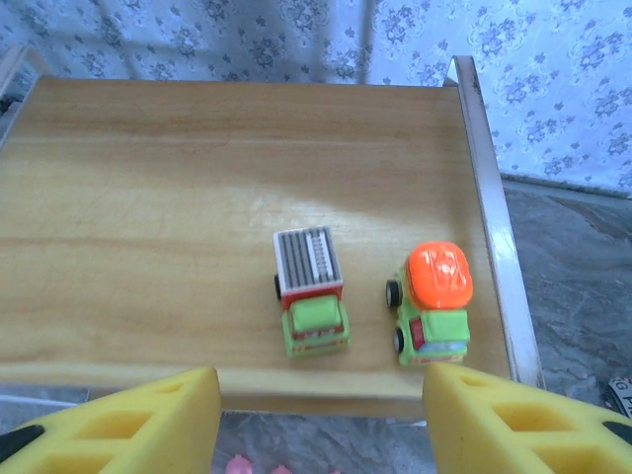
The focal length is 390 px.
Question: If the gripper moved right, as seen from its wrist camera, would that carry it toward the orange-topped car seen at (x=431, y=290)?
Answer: yes

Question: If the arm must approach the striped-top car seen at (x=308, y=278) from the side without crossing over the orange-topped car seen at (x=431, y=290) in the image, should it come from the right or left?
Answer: left

